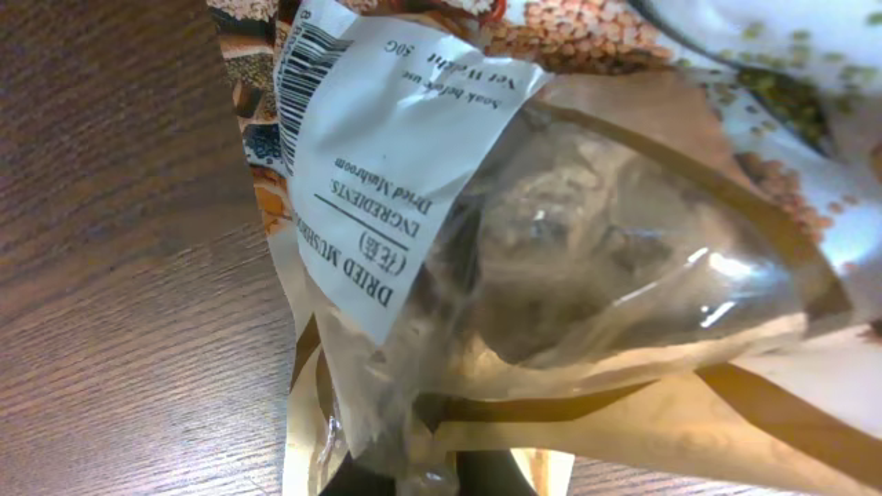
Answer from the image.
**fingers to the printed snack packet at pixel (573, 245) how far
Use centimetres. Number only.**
4.6

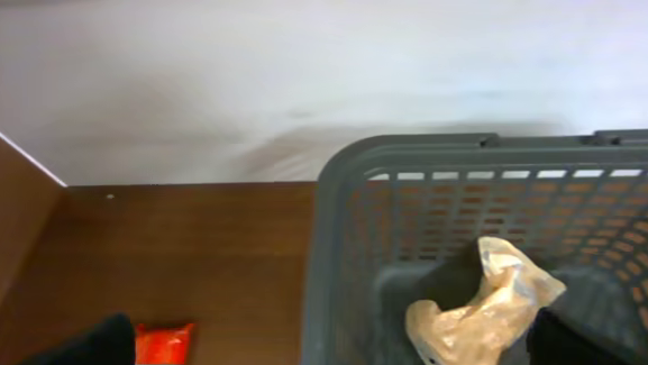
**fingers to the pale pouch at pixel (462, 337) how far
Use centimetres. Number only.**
39.9

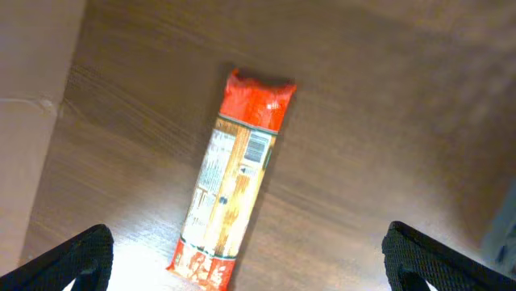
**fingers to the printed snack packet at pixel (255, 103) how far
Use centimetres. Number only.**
24.8

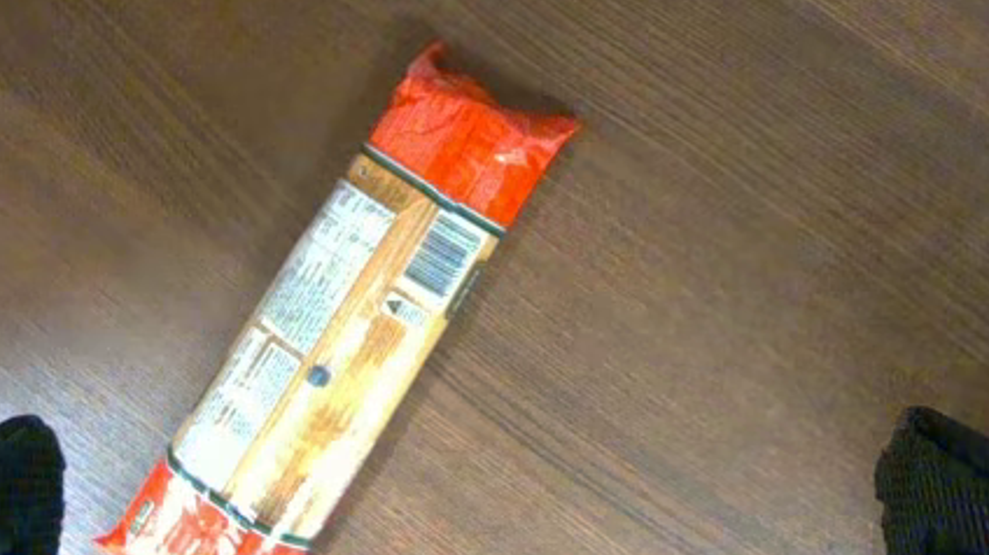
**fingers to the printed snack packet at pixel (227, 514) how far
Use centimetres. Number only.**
31.6

